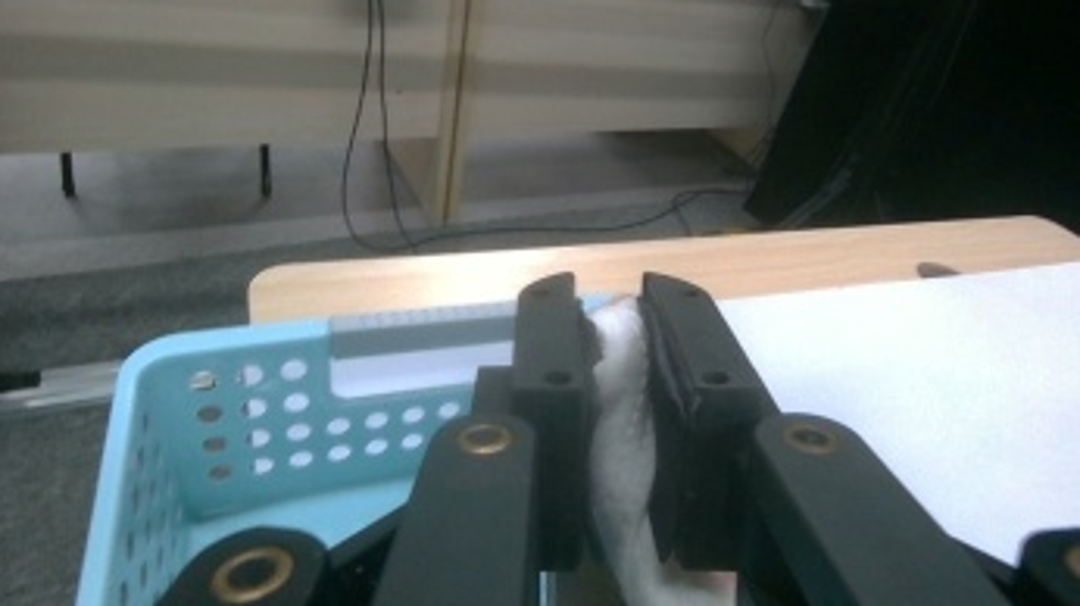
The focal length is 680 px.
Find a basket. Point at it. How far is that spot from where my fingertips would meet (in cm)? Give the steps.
Where the fingertips would meet: pixel (601, 335), depth ≈ 11.4 cm
Basket: pixel (248, 445), depth ≈ 25.8 cm
Forward = object depth - fingertip depth = 25.8 - 11.4 = 14.4 cm
Right of the fingertips ≈ -12.3 cm
Down from the fingertips ≈ 5.1 cm
Distance = sqrt(forward^2 + right^2 + down^2) = sqrt(14.4^2 + (-12.3)^2 + 5.1^2) = 19.6 cm
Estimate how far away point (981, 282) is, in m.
0.534
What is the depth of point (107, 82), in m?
1.160
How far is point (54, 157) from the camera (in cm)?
156.9
